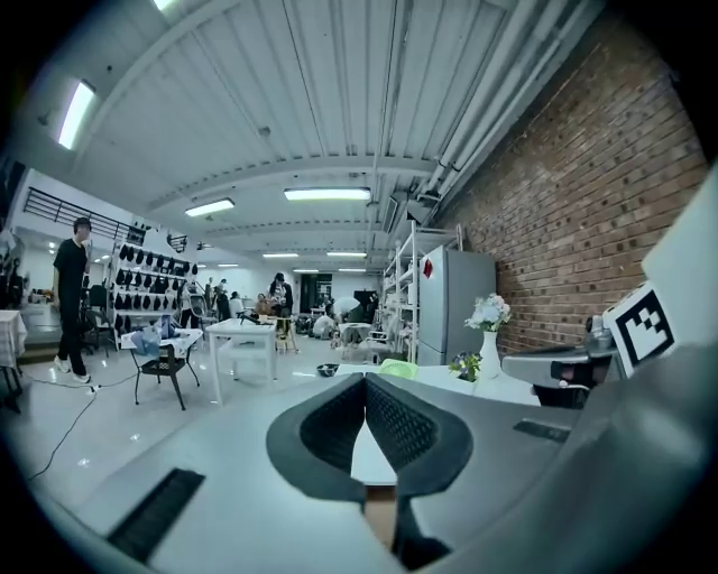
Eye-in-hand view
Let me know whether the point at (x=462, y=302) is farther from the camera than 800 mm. Yes.
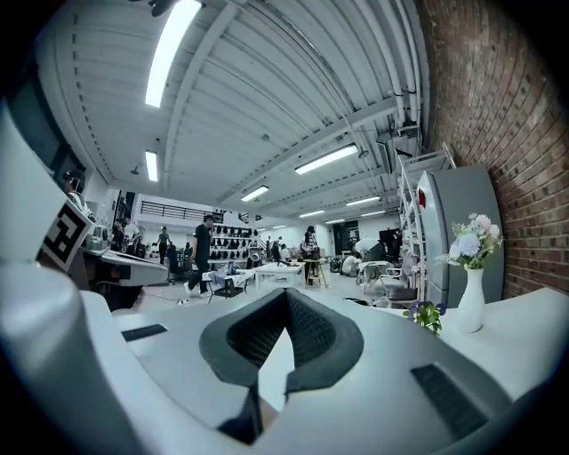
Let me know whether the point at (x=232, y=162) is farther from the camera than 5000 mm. No.
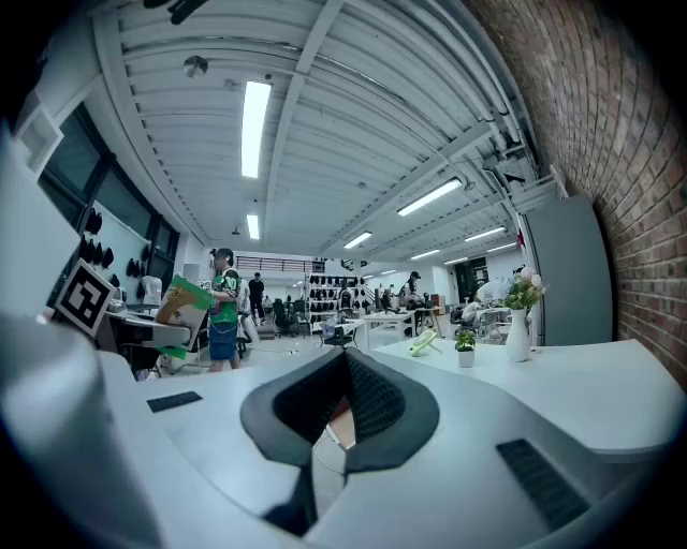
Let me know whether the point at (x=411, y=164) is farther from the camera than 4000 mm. No.
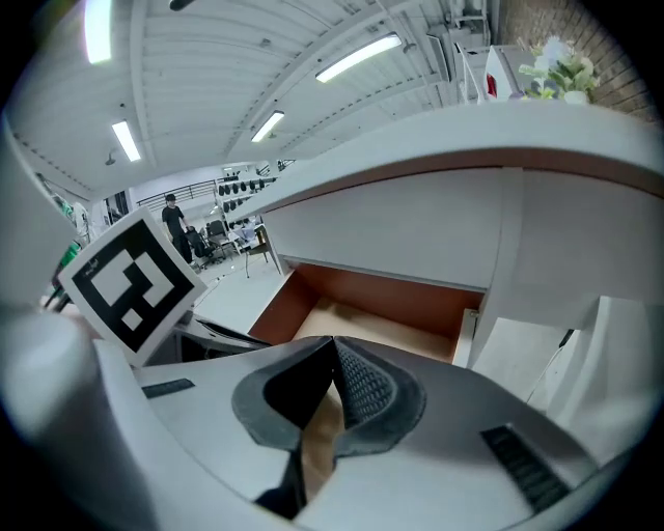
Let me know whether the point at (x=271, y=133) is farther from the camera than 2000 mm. Yes.
